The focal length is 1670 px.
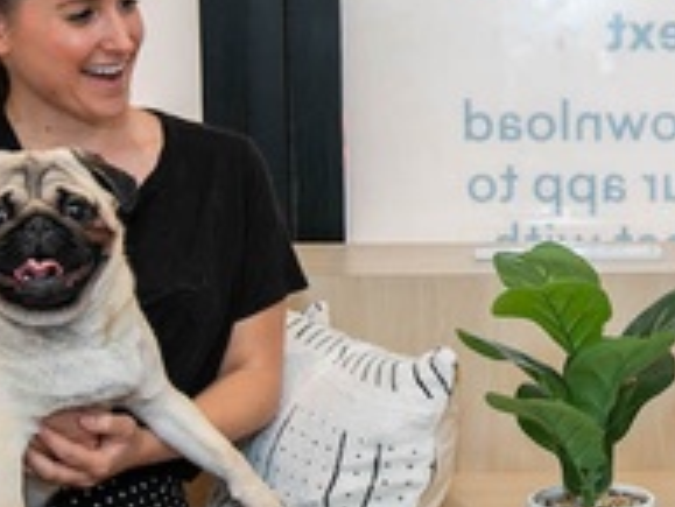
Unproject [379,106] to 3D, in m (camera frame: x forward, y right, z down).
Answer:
(3.45, 0.09, -0.30)

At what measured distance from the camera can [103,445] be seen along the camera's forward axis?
2241 millimetres

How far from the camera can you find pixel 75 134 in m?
2.50

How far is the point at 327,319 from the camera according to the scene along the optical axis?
276 centimetres

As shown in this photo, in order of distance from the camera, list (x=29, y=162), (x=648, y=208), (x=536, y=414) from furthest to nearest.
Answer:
(x=648, y=208)
(x=29, y=162)
(x=536, y=414)

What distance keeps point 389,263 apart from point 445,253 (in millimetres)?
215

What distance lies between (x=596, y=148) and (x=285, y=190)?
0.64m

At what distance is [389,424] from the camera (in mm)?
2446

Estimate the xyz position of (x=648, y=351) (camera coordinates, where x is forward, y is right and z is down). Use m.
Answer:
(1.83, 0.34, 0.11)

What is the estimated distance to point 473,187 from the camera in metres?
3.45

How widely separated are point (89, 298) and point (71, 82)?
0.39 meters

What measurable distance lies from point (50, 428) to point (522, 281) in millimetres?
675

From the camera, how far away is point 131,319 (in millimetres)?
2227

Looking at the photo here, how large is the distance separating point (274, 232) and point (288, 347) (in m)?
0.20

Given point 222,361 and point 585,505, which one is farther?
point 222,361

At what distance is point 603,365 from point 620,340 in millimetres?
34

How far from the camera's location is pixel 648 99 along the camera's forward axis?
11.1 feet

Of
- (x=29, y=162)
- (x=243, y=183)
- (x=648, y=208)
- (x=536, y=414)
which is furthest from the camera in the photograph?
(x=648, y=208)

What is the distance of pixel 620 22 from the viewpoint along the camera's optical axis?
337cm

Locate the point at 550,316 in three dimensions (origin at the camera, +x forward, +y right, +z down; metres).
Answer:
(1.86, 0.24, 0.07)

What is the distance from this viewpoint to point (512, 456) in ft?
9.39

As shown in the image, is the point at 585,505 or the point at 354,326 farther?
the point at 354,326

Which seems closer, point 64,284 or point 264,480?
point 64,284
